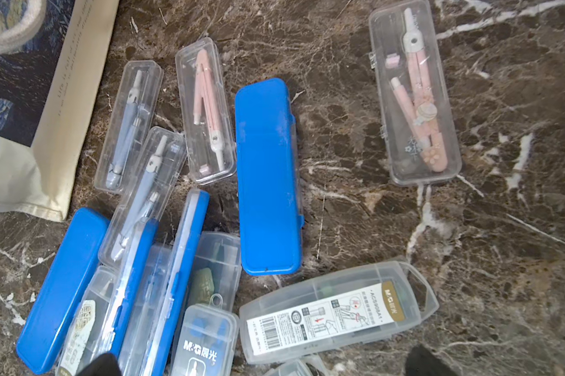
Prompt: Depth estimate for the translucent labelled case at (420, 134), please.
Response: The camera is 21.2 cm from the translucent labelled case at (420, 134).

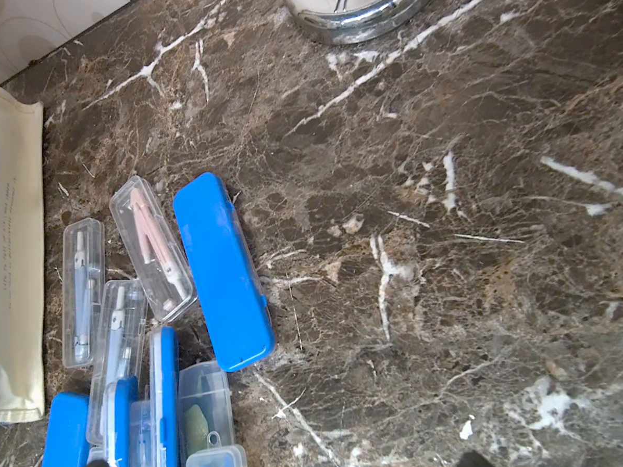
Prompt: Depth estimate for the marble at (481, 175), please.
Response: The camera is 23.4 cm from the marble at (481, 175).

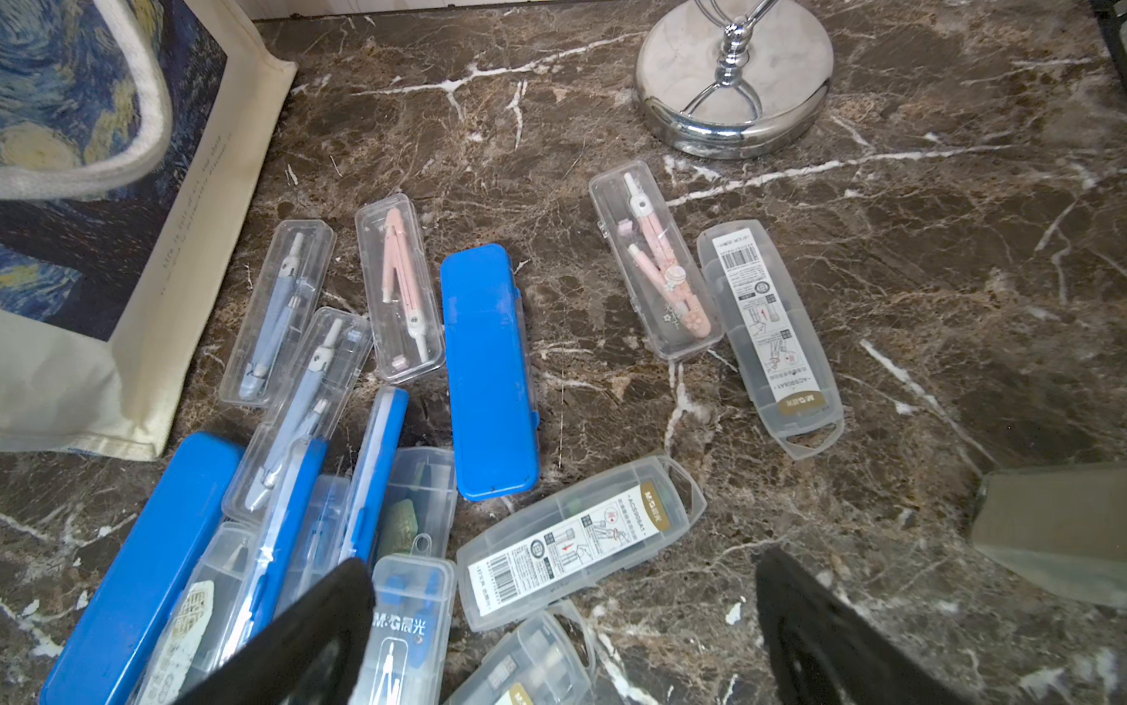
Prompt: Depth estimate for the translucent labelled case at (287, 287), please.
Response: The camera is 29.9 cm from the translucent labelled case at (287, 287).

